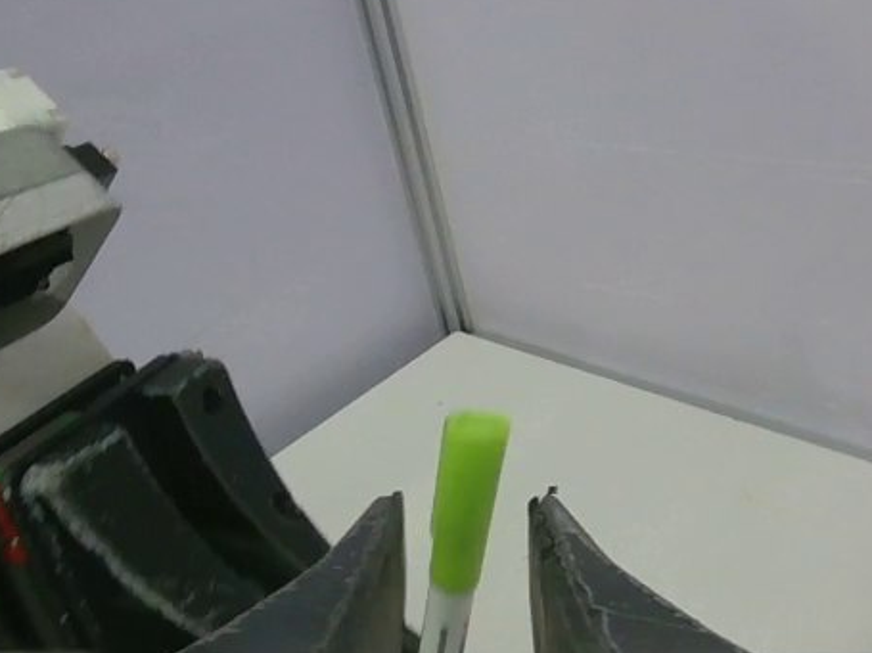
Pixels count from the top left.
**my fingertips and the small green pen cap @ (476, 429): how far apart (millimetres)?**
16 mm.

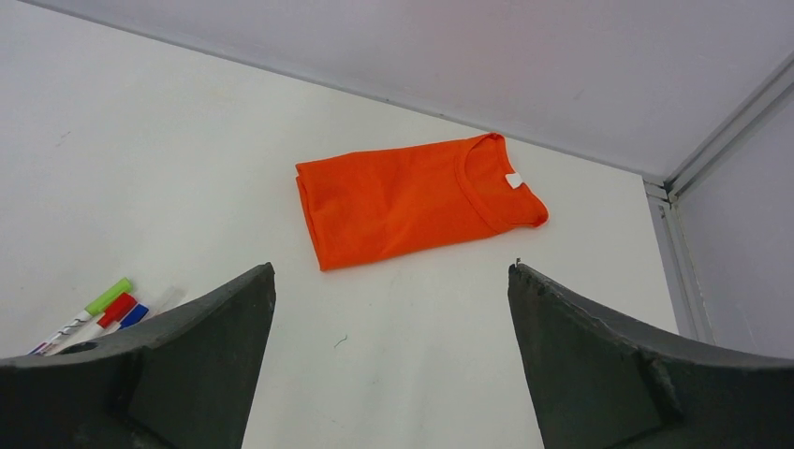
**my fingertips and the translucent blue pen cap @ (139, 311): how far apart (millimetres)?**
327 mm.

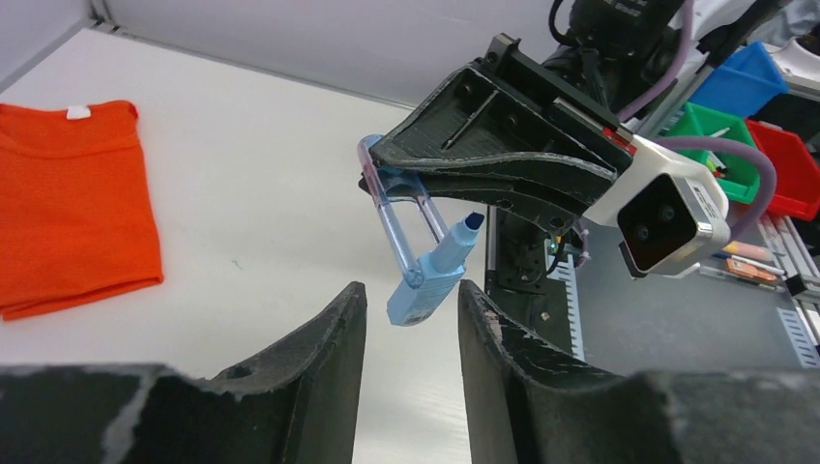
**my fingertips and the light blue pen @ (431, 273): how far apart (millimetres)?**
16 mm.

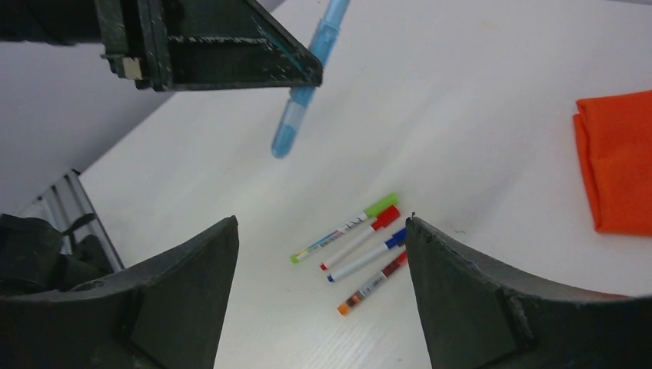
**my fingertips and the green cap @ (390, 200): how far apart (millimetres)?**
238 mm.

